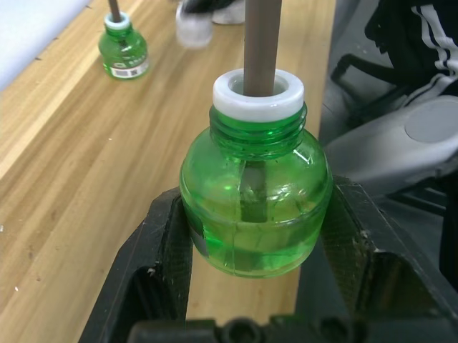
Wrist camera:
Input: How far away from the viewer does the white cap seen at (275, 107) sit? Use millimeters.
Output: I'd estimate 63 mm.
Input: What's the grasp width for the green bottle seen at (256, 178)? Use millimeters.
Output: Something like 42 mm.
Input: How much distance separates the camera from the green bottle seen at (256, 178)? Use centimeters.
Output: Looks like 7.1 cm.
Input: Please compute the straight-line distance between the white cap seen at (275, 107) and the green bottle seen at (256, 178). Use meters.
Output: I'd say 0.018 m.
